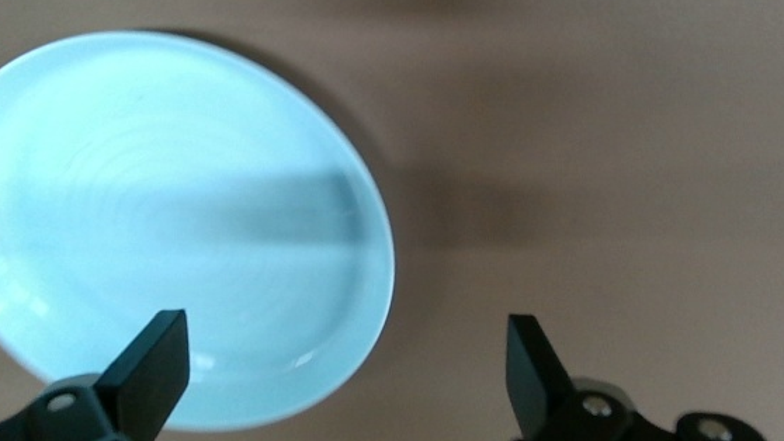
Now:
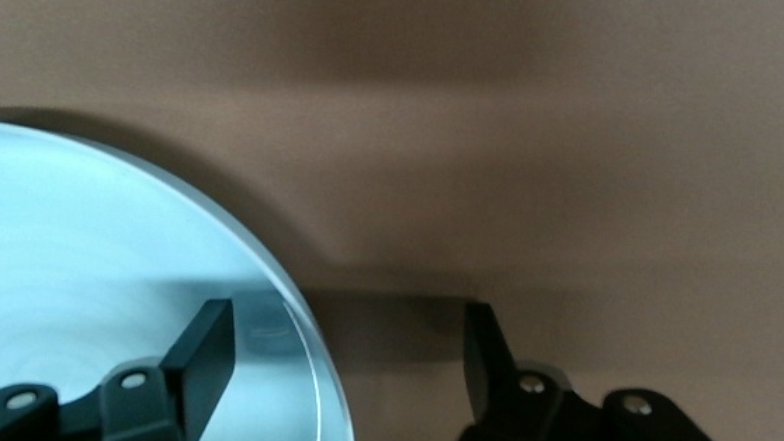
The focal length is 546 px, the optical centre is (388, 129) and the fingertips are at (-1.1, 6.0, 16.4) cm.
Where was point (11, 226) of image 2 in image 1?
[151, 114]
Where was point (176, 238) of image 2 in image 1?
[276, 126]
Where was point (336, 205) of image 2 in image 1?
[391, 104]
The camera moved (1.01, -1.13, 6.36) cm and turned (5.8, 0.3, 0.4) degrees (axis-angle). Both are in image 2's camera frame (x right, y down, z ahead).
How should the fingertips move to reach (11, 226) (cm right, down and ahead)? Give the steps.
Match in image 1: (151, 114)
Lens distortion: small
Without the rotation = (151, 114) rotated by (-5.8, -0.3, -0.4) degrees = (147, 171)
Disparity in x = 147 − 11 = 136 px
Pixels from centre = 147 − 388 = -241 px
Depth = (focal length × move right − pixels from centre × move ahead) / disparity = (546 × 1.01 − (-241) × 6.36) / 136 = (551.46 − (-1532.76)) / 136 = 2084.22 / 136 = 15.3 cm
Right of the camera ≈ -10.7 cm
Down from the camera ≈ 2.8 cm
From the fingertips = (right, down, depth) − fingertips = (-10.7, 2.8, 15.3) − (-1.1, 6.0, 16.4) = (-9.6, -3.2, -1.1) cm
If I closed now, would that point be between the fingertips? no
